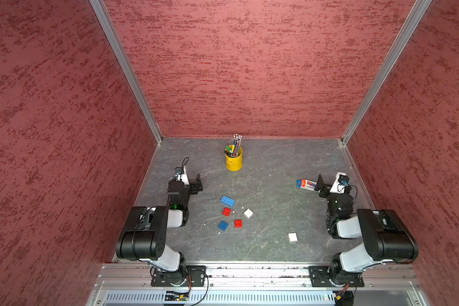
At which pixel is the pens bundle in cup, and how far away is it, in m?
(232, 151), 1.018 m
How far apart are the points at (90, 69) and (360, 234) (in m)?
1.07
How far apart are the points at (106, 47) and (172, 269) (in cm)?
88.9
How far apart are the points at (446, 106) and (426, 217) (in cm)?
39.7
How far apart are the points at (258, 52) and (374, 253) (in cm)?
82.8
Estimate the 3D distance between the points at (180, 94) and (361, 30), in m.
0.87
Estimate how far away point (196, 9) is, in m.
0.73
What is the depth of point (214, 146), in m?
1.20
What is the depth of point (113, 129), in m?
0.83
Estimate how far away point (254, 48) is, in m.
0.84
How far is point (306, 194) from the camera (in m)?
1.00
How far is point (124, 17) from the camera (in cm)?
76.6
